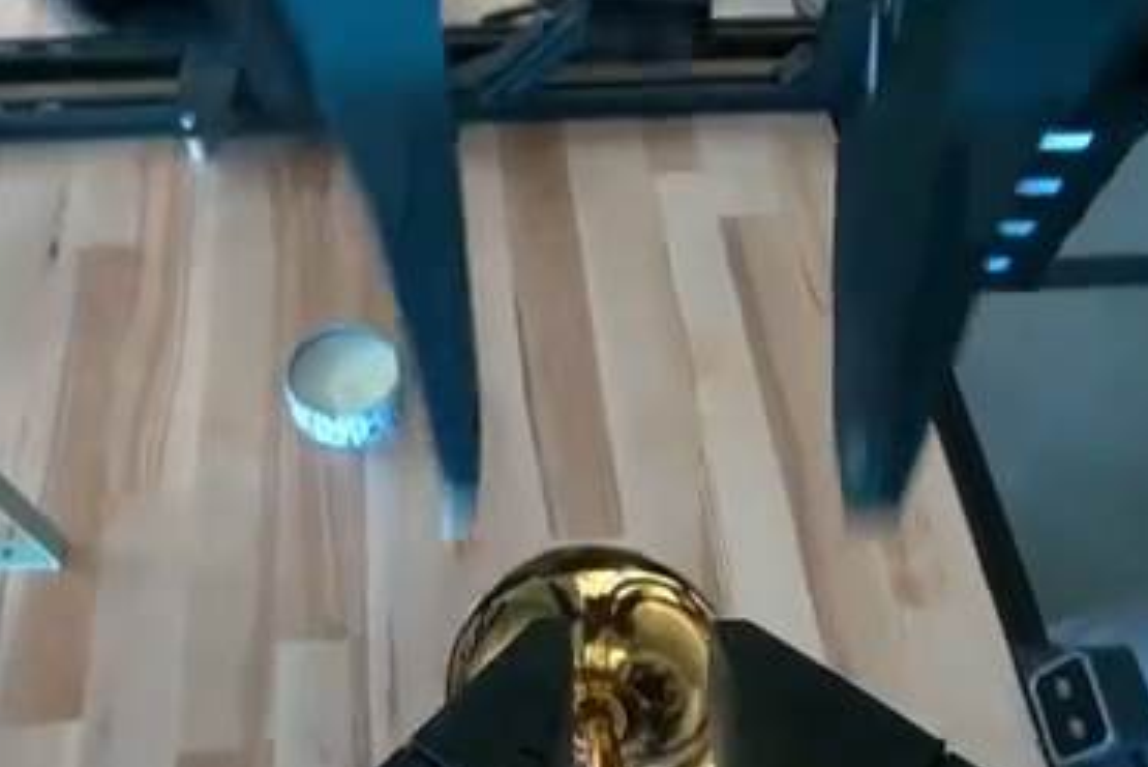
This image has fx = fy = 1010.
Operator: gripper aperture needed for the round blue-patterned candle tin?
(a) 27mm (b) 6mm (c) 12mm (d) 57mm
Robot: d
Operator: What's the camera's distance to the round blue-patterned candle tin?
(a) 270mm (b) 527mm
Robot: b
